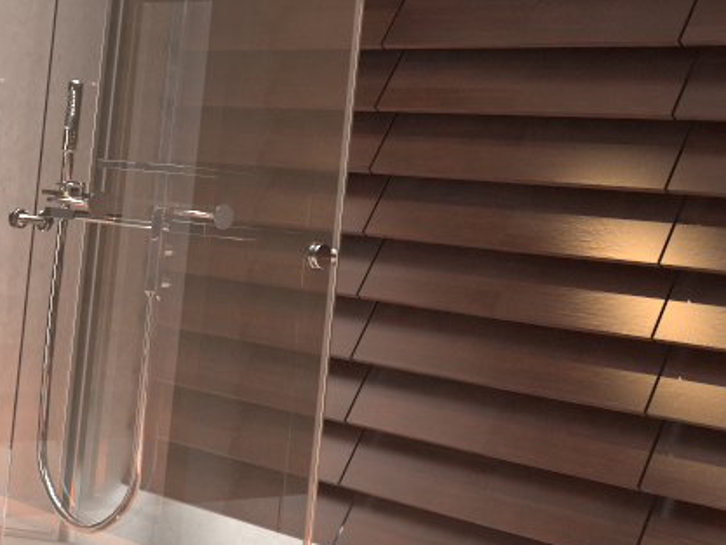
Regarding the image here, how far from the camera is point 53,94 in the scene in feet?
7.32

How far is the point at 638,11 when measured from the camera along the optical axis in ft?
13.7

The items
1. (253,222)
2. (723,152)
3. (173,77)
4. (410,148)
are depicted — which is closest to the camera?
(173,77)

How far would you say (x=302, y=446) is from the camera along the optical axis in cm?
272

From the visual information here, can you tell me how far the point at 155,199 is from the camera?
7.89ft

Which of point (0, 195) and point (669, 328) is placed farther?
point (669, 328)

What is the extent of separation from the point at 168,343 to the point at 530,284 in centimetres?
207

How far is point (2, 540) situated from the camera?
224 centimetres

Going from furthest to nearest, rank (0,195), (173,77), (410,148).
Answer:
1. (410,148)
2. (173,77)
3. (0,195)

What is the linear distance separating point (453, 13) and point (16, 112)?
8.43ft

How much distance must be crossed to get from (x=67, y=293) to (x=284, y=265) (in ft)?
1.55

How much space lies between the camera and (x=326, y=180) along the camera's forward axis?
8.87 ft

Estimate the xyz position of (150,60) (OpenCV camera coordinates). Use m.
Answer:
(-0.33, -0.33, 2.37)

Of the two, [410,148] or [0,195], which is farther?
[410,148]

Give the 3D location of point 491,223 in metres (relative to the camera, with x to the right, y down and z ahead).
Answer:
(0.36, -0.14, 4.44)

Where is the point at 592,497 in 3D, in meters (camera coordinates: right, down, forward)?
(0.60, 0.59, 4.24)

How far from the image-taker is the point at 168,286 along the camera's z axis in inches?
96.2

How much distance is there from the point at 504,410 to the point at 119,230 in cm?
225

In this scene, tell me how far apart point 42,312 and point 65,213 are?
15 cm

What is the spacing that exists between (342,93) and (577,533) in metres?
1.89

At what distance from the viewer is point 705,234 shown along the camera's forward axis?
13.2 ft

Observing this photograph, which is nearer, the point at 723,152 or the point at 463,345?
the point at 723,152

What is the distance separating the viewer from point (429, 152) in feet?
15.1
